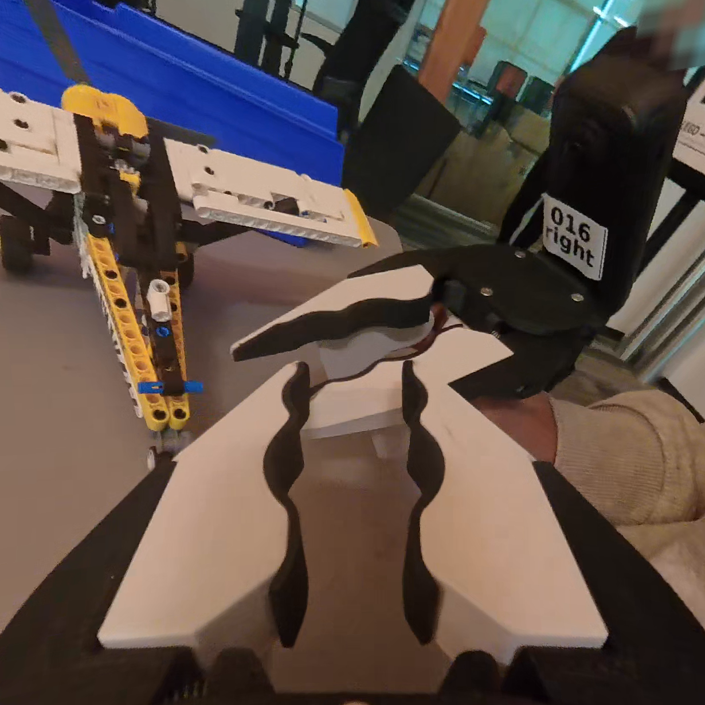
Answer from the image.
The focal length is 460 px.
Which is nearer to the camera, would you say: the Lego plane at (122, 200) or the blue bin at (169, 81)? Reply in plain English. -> The Lego plane.
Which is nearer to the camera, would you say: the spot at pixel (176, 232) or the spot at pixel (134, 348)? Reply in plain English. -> The spot at pixel (134, 348).
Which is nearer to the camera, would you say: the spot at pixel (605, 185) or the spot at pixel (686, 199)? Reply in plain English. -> The spot at pixel (605, 185).
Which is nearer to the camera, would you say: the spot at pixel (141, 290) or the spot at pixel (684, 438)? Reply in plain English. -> The spot at pixel (141, 290).
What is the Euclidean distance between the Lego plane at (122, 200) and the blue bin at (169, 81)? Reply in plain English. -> Estimated: 9.5 inches.
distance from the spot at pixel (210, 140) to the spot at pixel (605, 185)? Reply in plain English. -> Around 9.8 inches.
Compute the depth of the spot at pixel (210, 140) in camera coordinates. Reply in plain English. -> I'd say 12.9 inches.
